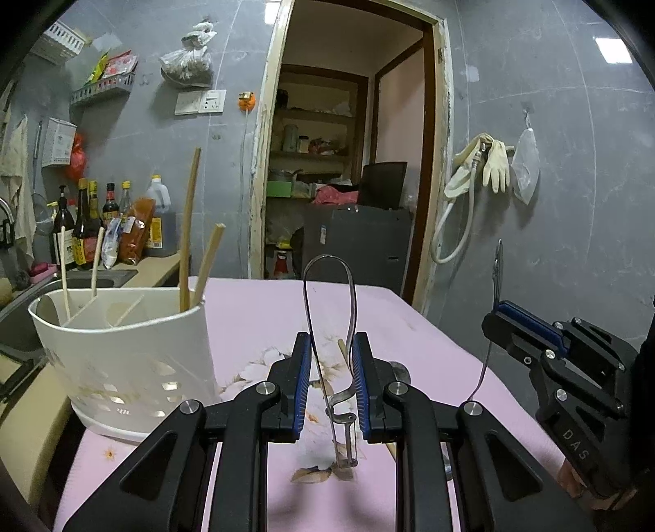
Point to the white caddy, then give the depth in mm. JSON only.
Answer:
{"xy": [123, 348], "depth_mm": 114}

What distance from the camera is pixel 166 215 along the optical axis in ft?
2.04

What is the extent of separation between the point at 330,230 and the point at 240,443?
1.23m

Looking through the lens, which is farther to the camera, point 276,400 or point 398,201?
point 398,201

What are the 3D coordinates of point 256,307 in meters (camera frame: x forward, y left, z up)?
(0.417, 0.124, -0.054)

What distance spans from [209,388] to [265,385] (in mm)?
121

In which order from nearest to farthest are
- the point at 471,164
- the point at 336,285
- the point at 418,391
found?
the point at 418,391 → the point at 336,285 → the point at 471,164

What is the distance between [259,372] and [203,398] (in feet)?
0.37

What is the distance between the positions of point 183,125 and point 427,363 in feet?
3.00

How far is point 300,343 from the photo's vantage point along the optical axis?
0.366ft

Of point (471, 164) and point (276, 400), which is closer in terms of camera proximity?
point (276, 400)

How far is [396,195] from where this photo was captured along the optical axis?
1355 millimetres

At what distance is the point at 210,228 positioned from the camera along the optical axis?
0.76 metres

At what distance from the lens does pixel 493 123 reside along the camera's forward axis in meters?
0.71

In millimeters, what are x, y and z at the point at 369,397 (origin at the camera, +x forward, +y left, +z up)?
(77, -14, -41)

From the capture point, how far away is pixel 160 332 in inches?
4.94

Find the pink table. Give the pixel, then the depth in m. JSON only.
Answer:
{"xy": [262, 311], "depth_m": 0.407}

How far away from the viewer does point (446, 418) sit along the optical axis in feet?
0.22

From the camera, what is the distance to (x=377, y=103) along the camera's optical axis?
5.630ft

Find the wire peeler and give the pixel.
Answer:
[330,287]
